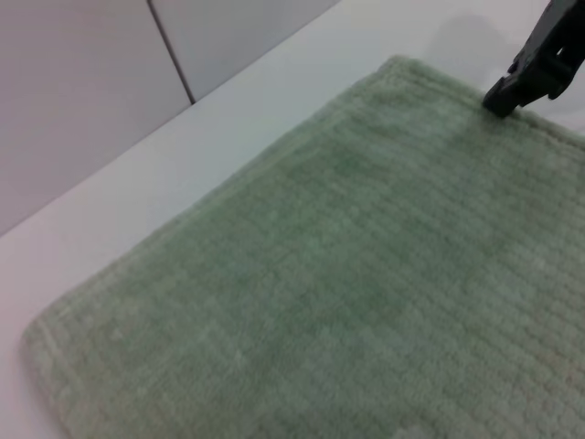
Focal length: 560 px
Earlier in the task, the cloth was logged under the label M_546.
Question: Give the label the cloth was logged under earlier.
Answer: M_546

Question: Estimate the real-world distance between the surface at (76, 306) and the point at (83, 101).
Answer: 155 millimetres

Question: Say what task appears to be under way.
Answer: The gripper seems to be handling the cloth by its edge, perhaps to move or fold it.

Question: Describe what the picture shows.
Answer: A soft green ribbed cloth lies on a white surface beside pale panels, with a black gripper tip at its edge in the upper right.

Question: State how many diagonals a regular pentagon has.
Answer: A regular pentagon has five diagonals.

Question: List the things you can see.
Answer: A green ribbed cloth, a white surface, pale panels with a dark seam, and a black gripper tip.

